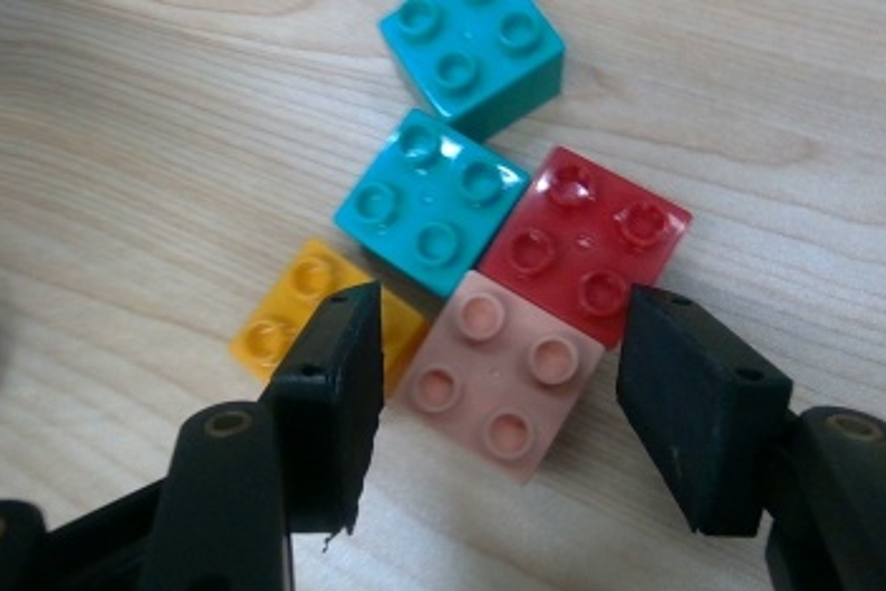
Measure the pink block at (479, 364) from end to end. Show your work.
Actual size ≈ 3.1 cm
Endpoints: (430, 335), (565, 415)
Size in pixels = √((565 − 430)² + (415 − 335)²) = 157 px
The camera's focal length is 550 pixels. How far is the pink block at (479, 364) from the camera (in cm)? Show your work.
Depth = focal length × actual size / size in pixels = 550 × 3.1 / 157 = 10.9 cm
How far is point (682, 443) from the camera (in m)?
0.078
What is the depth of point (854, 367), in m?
0.116
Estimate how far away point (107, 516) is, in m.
0.061
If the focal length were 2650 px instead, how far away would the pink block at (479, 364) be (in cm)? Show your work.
Depth = focal length × actual size / size in pixels = 2650 × 3.1 / 157 = 52.3 cm
